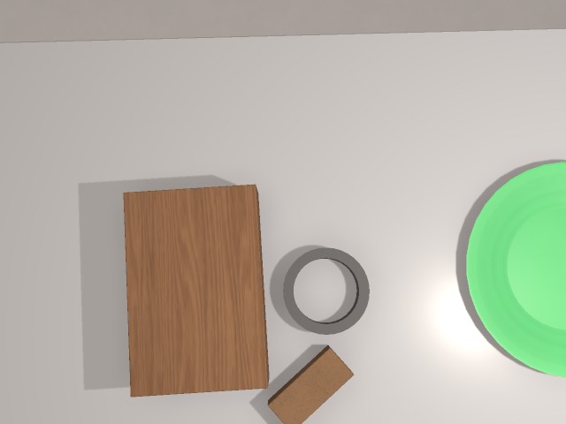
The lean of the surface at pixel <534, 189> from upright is 72 degrees.
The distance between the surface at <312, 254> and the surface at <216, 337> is 14.7 cm.
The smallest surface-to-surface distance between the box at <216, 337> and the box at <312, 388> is 1.8 cm.
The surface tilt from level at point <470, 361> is 0 degrees.
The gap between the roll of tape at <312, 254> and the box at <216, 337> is 2.2 cm.
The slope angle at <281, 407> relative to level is 0 degrees.
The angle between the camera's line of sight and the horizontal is 84 degrees.
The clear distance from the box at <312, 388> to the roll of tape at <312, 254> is 1.4 cm.
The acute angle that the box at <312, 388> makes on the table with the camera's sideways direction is 42 degrees.
